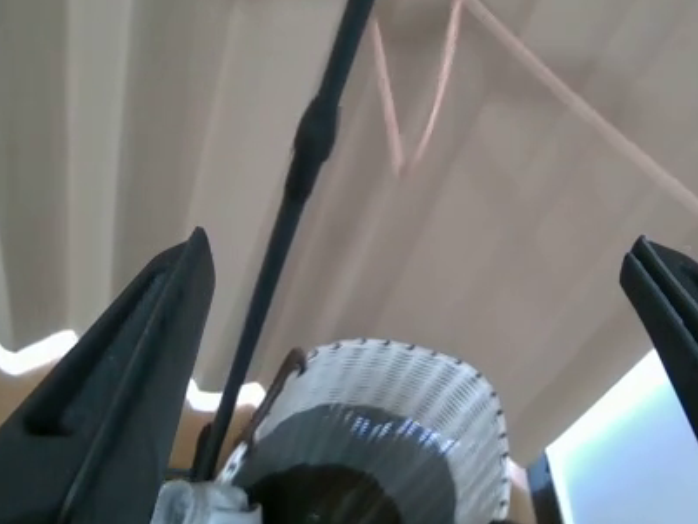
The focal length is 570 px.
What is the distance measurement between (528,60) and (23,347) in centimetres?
94.1

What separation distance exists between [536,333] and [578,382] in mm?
205

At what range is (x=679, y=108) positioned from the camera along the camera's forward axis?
719 millimetres

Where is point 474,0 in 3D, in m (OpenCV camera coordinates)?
(0.141, -0.291, 0.632)

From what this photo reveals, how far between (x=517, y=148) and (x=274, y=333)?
52.0cm

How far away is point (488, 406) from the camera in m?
0.827

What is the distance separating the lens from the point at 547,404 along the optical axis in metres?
1.176

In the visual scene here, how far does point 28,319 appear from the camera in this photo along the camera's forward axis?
0.966 m

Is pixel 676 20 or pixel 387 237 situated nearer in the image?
pixel 676 20

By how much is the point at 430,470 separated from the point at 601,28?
696mm

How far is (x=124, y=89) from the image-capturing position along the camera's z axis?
695 millimetres

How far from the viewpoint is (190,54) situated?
0.670 metres

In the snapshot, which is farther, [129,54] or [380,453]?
[380,453]

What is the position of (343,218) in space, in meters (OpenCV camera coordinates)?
(-0.005, -0.063, 0.834)

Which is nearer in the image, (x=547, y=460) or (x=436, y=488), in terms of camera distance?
(x=436, y=488)

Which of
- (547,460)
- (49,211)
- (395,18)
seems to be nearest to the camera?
(395,18)

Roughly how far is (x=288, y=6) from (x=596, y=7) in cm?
34.8

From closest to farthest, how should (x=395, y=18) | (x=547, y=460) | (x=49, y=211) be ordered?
(x=395, y=18) → (x=49, y=211) → (x=547, y=460)

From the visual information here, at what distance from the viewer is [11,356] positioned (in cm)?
103.9

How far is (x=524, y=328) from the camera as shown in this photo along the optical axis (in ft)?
3.280

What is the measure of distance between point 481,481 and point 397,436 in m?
0.173

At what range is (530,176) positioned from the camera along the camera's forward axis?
2.585ft

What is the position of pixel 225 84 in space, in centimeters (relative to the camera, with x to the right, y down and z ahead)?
(-14.5, -21.1, 69.1)
